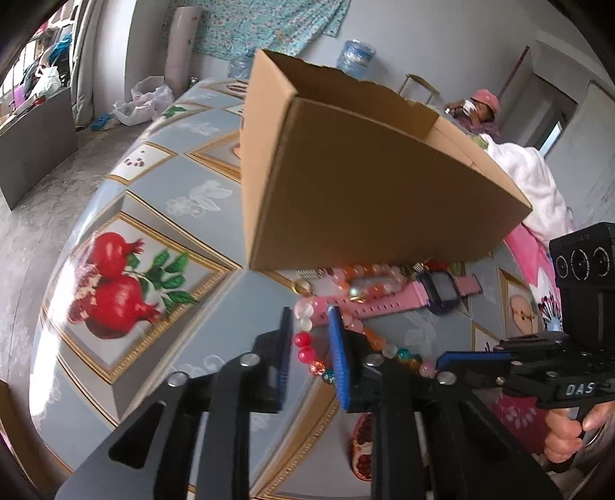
(1) Tell me the distance from the viewpoint to the spot at x=350, y=395.
Solution: Roughly 65 millimetres.
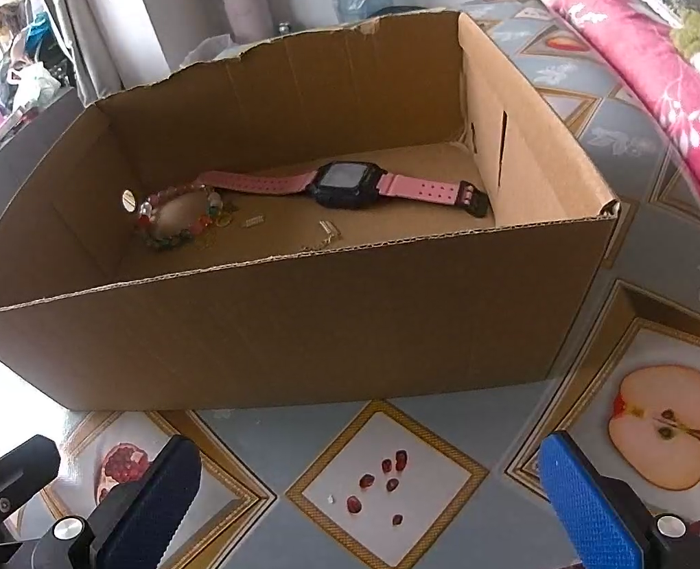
(2) Tell me the distance from the viewpoint to the spot at x=235, y=113.
Solution: Roughly 295 millimetres.
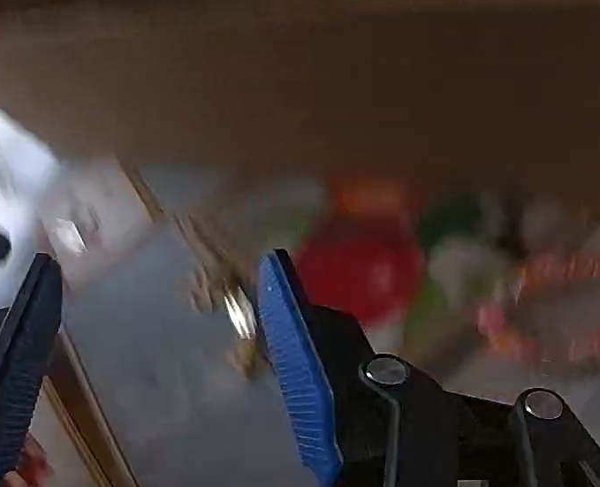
(3) Tell me the distance from the viewpoint to the spot at x=224, y=29.
Solution: Roughly 130 millimetres.
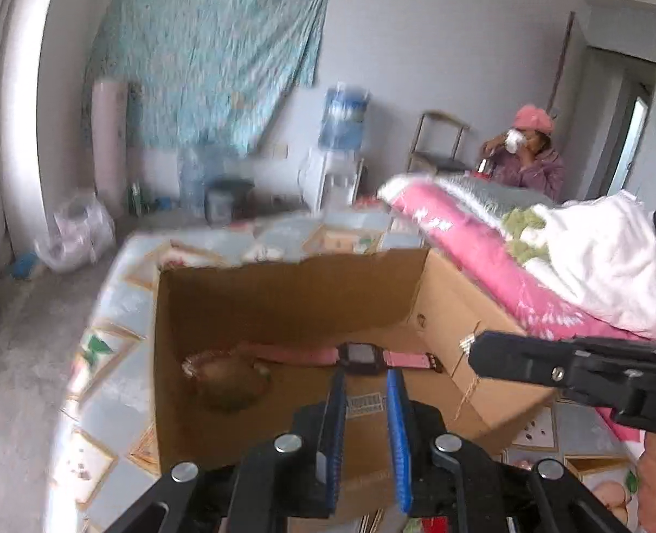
(4) Tell me the distance from the viewpoint to the spot at x=475, y=112.
Solution: Roughly 1974 millimetres.
